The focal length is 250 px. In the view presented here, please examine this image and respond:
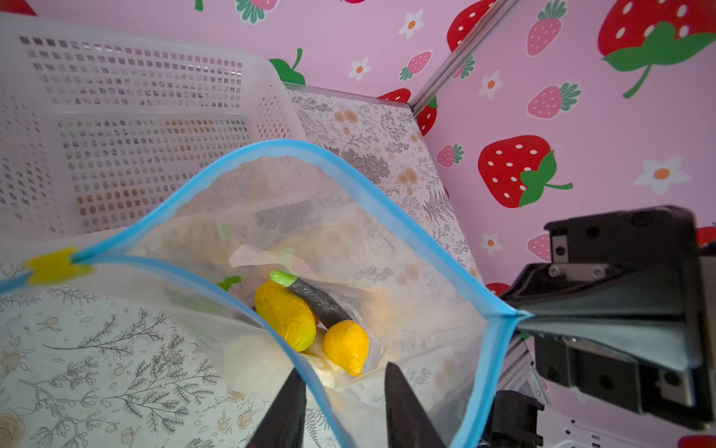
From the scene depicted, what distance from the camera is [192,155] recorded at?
1.384ft

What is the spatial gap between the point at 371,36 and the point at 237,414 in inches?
28.98

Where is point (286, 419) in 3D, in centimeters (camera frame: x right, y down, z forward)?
(-1.7, 4.6, 6.7)

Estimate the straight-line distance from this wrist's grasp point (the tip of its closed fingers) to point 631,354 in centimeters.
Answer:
12.9

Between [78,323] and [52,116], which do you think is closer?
[78,323]

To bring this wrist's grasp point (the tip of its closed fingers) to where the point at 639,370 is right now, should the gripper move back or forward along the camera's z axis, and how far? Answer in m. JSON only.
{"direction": "forward", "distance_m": 0.040}

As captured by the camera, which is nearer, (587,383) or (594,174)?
(587,383)

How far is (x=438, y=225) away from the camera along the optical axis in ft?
2.245

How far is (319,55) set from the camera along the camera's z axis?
58.1cm

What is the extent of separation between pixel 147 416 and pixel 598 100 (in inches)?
35.71

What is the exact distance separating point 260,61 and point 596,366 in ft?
1.783

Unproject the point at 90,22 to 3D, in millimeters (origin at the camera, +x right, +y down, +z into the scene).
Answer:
(-403, -314, 393)

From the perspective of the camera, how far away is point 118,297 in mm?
318

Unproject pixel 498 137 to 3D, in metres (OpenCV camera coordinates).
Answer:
(0.407, -0.246, 0.673)

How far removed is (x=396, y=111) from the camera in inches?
30.32

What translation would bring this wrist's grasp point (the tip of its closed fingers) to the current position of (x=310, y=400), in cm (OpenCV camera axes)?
(-5.7, 18.9, 29.5)

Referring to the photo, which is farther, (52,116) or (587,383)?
(52,116)

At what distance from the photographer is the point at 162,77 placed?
0.383 meters

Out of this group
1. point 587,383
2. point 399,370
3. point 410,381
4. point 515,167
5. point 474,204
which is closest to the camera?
point 399,370

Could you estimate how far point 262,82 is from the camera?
0.449 meters

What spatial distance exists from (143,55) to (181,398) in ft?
1.439

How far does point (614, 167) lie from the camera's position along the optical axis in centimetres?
50.3

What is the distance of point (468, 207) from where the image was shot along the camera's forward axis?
2.514 feet

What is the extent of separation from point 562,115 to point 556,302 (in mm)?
648

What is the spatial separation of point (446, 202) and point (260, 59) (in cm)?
57.3

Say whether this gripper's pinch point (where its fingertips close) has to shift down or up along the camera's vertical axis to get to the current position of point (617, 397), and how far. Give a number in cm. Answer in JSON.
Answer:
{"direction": "down", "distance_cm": 3.5}

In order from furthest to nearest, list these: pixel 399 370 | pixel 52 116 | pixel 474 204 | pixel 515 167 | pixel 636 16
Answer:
pixel 474 204
pixel 515 167
pixel 636 16
pixel 52 116
pixel 399 370
